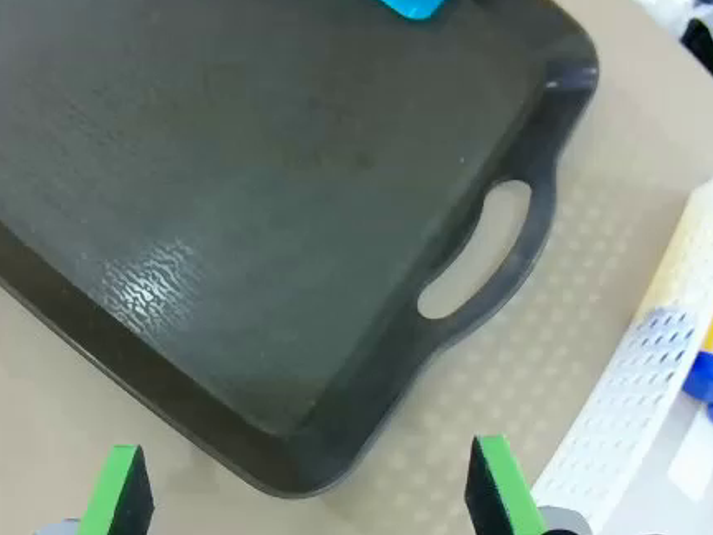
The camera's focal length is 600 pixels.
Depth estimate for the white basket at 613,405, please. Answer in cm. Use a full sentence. From the viewpoint of this photo, the white basket at 613,405 is 26.6 cm away.
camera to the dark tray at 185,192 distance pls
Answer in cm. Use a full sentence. The dark tray at 185,192 appears at a camera distance of 25.9 cm.
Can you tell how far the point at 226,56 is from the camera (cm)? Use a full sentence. The distance between the lens and the point at 226,56 is 27.4 cm.
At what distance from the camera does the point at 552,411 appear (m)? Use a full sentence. In camera coordinates, the point at 552,411 has a depth of 0.288 m.
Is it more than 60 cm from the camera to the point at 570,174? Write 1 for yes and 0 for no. 0
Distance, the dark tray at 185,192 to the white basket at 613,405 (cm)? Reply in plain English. Straight-line distance, the dark tray at 185,192 to the white basket at 613,405: 22.3 cm.
